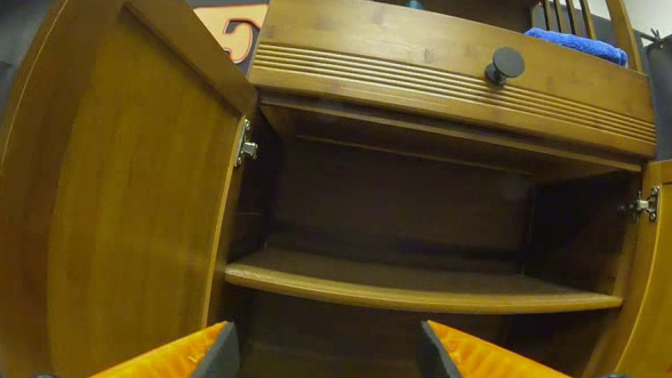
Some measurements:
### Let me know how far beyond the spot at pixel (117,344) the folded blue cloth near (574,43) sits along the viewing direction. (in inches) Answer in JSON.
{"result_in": 8.7}

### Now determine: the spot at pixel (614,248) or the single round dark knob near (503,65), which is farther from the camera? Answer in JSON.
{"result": "spot at pixel (614,248)"}

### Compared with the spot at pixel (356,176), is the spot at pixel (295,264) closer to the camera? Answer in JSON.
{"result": true}

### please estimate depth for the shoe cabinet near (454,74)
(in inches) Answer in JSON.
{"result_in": 14.9}

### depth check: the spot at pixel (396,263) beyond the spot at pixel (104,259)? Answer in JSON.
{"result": true}

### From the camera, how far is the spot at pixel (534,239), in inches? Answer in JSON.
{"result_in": 26.5}

